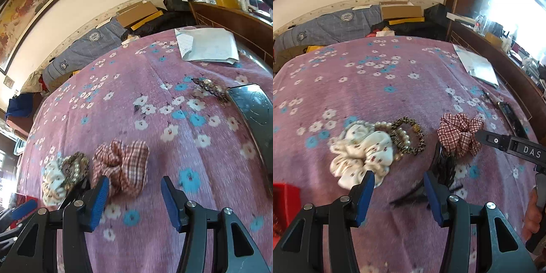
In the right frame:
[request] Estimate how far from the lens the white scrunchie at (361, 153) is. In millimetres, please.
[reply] 147 mm.
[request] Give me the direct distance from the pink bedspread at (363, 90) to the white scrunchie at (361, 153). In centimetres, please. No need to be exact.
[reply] I get 15 cm.
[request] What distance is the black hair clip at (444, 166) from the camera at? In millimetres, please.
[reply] Approximately 160 mm.
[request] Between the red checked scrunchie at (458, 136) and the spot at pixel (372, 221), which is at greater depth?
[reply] The red checked scrunchie at (458, 136) is the more distant one.
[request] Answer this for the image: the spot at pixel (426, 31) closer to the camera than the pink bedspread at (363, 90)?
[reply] no
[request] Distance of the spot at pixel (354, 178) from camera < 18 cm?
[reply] yes
